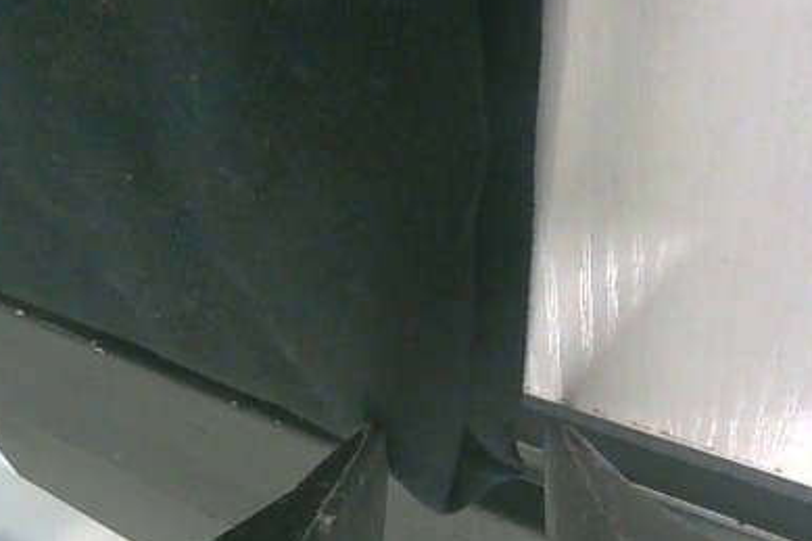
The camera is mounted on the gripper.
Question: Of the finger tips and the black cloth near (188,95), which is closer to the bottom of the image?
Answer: The finger tips

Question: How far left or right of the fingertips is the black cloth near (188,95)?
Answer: Left by 44 mm

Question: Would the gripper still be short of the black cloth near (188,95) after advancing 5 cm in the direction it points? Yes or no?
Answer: No

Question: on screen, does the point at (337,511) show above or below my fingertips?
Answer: Below

